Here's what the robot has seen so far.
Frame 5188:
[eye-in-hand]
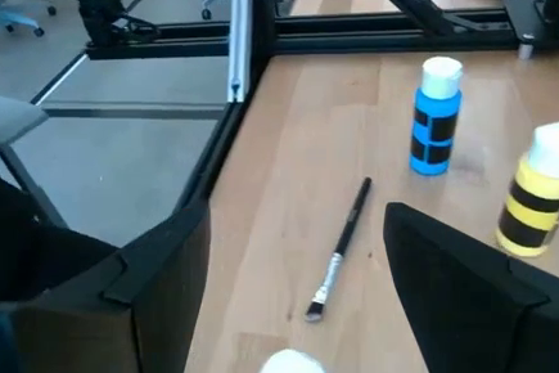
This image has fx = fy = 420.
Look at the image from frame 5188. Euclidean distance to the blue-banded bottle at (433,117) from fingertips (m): 0.25
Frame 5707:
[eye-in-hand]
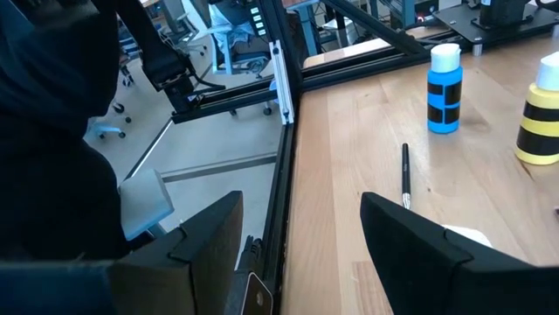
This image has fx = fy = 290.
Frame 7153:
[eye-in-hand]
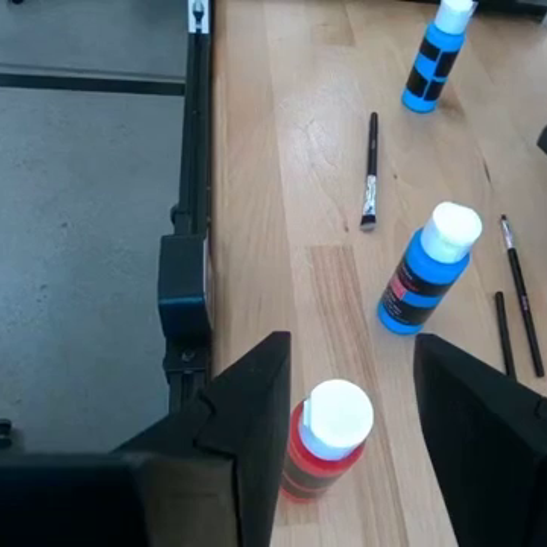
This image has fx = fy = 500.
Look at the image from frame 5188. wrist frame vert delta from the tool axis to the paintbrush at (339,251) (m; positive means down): 0.13
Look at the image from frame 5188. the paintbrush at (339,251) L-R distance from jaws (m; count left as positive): -0.05
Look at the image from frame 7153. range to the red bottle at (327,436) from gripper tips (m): 0.09
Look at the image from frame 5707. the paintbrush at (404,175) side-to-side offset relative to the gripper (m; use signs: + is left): -0.12
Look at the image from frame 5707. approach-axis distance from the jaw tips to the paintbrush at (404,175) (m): 0.18
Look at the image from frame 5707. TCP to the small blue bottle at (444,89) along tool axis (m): 0.22
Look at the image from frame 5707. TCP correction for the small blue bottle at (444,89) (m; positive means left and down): (-0.17, -0.01)
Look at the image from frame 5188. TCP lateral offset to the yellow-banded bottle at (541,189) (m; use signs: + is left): -0.16
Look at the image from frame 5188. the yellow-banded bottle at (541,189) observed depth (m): 0.25
